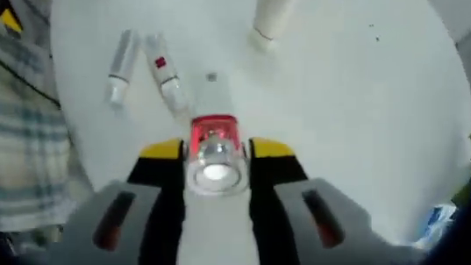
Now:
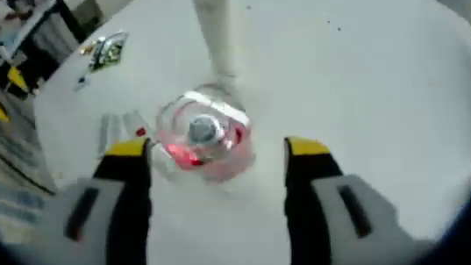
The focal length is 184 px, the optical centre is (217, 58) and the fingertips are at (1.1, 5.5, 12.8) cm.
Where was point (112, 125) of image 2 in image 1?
[132, 47]
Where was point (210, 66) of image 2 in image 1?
[251, 19]
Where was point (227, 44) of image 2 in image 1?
[279, 11]
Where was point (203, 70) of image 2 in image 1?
[241, 18]
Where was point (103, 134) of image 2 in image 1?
[121, 53]
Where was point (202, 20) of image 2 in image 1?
out of view
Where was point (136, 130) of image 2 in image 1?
[156, 58]
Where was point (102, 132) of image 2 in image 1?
[119, 50]
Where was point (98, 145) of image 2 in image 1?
[113, 62]
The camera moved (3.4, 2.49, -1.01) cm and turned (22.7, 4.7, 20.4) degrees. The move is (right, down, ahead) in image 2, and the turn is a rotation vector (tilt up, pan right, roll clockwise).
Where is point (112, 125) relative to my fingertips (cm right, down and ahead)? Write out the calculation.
In image 1: (132, 47)
Lens distortion: too large to triangulate
Depth by eye ≈ 24.6 cm
Right of the camera ≈ -16.9 cm
Down from the camera ≈ 10.9 cm
From the fingertips = (right, down, depth) − fingertips = (-16.9, 10.9, 24.6) − (1.1, 5.5, 12.8) = (-18.0, 5.4, 11.8) cm
Between the fingers? no
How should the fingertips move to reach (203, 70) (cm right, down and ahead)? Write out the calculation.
In image 1: (241, 18)
Lens distortion: small
With the camera's turn undone = (241, 18) rotated by (-22.7, -4.7, -20.4) degrees = (223, 87)
Parallax in x = 223 − 203 = 20 px
Pixels from centre = 223 − 217 = 6 px
Depth = (focal length × move right − pixels from centre × move ahead) / parallax = (184 × 3.4 − 6 × (-1.01)) / 20 = (625.6 − (-6.06)) / 20 = 631.66 / 20 = 31.6 cm
Right of the camera = (x − centre x) × depth / focal length = (203 − 217) × 31.6 / 184 = -2.4 cm
Down from the camera = (y − centre y) × depth / focal length = (70 − 58) × 31.6 / 184 = 2.1 cm
From the fingertips = (right, down, depth) − fingertips = (-2.4, 2.1, 31.6) − (1.1, 5.5, 12.8) = (-3.5, -3.4, 18.8) cm
Between the fingers? no
